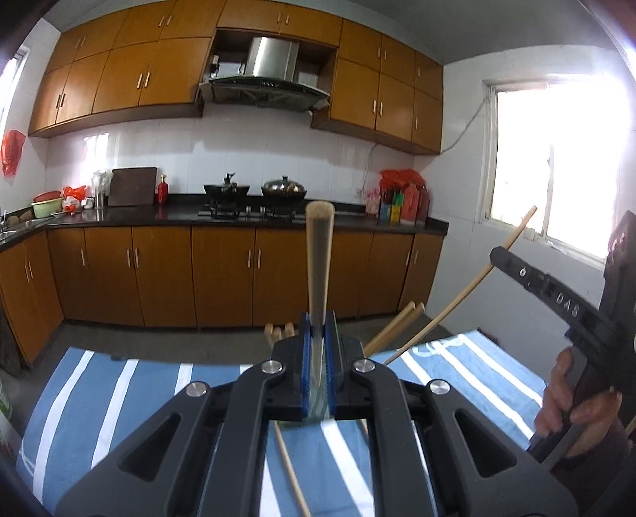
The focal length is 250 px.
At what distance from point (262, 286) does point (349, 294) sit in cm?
62.7

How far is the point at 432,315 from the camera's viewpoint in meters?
2.025

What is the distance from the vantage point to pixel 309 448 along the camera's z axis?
30.3cm

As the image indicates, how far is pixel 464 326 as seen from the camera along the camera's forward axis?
67.30 inches

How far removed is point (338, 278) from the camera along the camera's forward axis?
166.7 cm

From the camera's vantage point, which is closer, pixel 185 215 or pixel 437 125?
pixel 185 215

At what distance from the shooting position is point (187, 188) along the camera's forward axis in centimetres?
162.8

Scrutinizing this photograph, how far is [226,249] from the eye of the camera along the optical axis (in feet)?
4.409

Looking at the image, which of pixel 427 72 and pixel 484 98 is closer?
pixel 484 98

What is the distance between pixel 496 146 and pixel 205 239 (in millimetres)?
2244

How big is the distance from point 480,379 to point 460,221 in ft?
5.310

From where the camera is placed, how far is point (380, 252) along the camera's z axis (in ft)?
5.640

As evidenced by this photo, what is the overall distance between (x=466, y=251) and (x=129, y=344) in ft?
8.271

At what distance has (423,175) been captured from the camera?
2124mm

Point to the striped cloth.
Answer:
(119, 398)

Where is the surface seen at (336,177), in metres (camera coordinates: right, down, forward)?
(0.161, -0.708, 2.017)

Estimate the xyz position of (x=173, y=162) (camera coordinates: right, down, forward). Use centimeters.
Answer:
(-110.2, -73.9, 152.6)
